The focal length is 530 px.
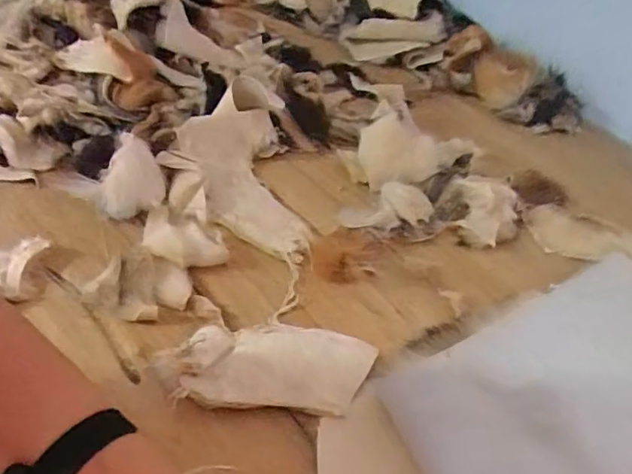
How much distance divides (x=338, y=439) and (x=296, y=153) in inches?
15.87

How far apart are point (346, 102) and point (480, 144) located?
20.8cm

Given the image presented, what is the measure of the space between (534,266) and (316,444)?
1.084 ft

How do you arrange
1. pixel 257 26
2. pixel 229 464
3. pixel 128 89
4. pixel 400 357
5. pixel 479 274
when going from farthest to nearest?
pixel 257 26 → pixel 128 89 → pixel 479 274 → pixel 400 357 → pixel 229 464

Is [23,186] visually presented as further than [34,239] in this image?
Yes

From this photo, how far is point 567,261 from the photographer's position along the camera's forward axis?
60.0cm

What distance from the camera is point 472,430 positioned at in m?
0.390

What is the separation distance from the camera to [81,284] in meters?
0.499

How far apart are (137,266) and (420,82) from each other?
57.8 cm

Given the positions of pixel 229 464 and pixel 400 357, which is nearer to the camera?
pixel 229 464

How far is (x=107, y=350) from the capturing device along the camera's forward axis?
0.459 m

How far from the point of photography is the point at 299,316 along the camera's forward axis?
502 millimetres

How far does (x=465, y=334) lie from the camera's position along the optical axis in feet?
1.651

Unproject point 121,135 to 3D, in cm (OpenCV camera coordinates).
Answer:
(-21.8, -11.3, 59.6)

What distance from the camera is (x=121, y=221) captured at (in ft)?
1.856

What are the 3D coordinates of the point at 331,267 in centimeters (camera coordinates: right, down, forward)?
(1.6, 3.1, 54.3)

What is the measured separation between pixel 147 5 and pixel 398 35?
0.435m

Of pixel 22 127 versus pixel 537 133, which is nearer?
pixel 22 127

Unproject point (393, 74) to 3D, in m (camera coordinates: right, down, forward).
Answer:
(0.136, -0.283, 0.929)

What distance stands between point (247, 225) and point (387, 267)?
0.517ft

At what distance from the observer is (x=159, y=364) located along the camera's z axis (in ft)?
1.445

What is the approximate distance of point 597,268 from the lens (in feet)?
1.886

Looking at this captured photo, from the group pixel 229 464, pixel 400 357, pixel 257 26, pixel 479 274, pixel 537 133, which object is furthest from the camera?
pixel 257 26
